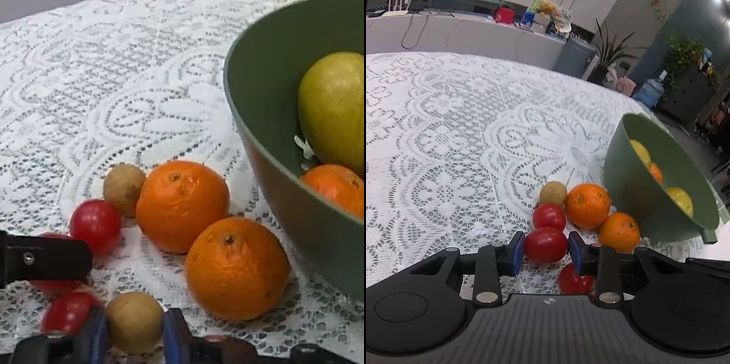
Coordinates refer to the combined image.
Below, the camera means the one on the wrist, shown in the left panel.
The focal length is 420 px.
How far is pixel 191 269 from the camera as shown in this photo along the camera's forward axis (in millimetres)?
176

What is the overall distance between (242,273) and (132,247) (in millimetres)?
77

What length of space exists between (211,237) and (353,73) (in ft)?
0.363

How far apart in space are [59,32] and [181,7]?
5.71 inches

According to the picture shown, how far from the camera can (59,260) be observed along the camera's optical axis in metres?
0.163

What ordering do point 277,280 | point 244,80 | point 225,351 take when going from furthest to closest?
1. point 244,80
2. point 277,280
3. point 225,351

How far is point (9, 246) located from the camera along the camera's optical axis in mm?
140

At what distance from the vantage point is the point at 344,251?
5.03 inches

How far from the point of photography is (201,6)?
44.2 centimetres

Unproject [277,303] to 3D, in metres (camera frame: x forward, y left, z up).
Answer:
(0.182, -0.043, -0.053)

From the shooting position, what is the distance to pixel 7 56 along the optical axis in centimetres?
45.0

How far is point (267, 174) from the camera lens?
143 millimetres

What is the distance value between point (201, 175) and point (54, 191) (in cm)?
11.2

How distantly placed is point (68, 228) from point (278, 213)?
131mm

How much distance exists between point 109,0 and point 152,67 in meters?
0.216

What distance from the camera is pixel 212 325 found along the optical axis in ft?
0.601

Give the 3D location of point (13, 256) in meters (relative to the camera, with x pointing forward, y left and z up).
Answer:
(0.141, 0.060, -0.026)

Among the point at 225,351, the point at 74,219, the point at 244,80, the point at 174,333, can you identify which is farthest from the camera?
the point at 74,219

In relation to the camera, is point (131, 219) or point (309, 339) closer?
point (309, 339)

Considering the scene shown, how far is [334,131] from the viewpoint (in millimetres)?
201

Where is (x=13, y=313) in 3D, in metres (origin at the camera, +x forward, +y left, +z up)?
(0.203, 0.087, -0.069)

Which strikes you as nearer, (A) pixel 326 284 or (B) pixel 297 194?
(B) pixel 297 194

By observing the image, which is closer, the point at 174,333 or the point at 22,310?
the point at 174,333
